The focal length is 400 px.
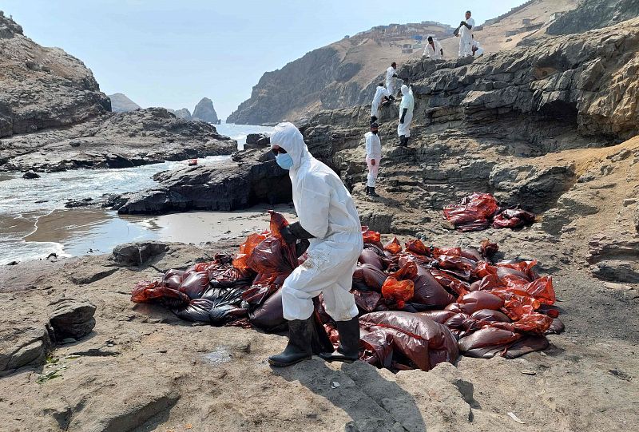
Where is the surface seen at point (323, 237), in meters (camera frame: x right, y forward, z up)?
(0.02, 2.75, -0.15)

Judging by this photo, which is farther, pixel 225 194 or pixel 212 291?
pixel 225 194

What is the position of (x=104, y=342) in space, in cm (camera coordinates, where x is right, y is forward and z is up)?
(-163, 304, -96)

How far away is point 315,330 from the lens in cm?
304

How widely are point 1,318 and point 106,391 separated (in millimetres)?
1402

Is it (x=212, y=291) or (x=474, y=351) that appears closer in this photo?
(x=474, y=351)

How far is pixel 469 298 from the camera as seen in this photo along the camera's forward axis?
4.04 metres

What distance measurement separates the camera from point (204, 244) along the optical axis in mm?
7406

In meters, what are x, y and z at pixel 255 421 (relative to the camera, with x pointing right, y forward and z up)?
(-0.35, 2.18, -1.12)

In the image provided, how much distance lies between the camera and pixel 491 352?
11.2 ft

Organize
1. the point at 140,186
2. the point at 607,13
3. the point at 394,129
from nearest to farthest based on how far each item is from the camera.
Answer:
the point at 394,129 < the point at 140,186 < the point at 607,13

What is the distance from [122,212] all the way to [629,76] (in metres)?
12.2

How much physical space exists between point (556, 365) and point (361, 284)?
72.9 inches

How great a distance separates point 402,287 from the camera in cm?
403

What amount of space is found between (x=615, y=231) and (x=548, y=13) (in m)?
80.0

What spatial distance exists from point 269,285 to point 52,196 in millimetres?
13142

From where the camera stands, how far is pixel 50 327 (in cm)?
296

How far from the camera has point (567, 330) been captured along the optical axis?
153 inches

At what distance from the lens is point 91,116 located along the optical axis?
102 feet

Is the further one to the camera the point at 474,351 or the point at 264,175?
the point at 264,175

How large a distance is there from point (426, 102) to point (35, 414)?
1138 cm

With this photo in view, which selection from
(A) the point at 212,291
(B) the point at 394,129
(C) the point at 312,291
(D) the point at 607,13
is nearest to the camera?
(C) the point at 312,291

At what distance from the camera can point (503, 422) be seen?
236 centimetres
